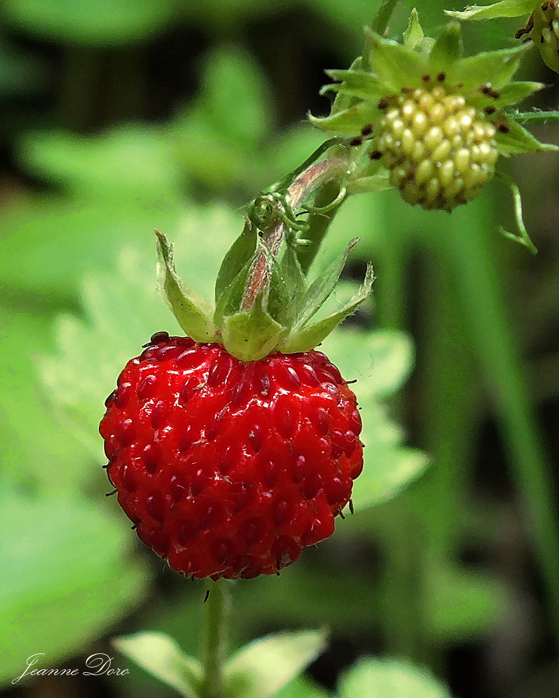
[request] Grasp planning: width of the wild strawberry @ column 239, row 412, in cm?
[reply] 1.1 cm
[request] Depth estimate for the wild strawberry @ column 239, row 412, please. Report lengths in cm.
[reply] 5.6 cm
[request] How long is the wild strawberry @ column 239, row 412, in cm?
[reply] 1.9 cm
